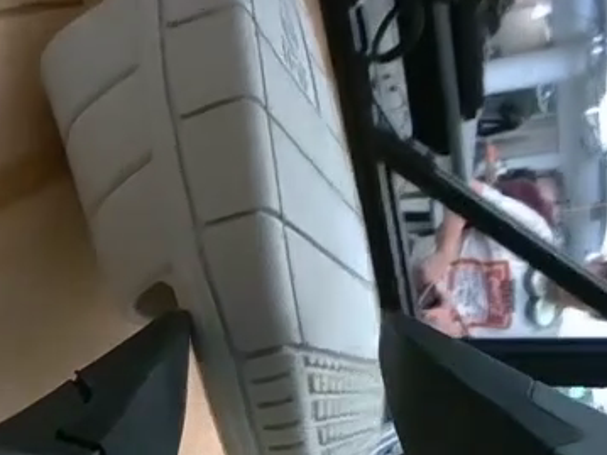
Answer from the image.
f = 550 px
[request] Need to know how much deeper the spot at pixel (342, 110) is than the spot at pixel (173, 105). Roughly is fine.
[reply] 35 cm.
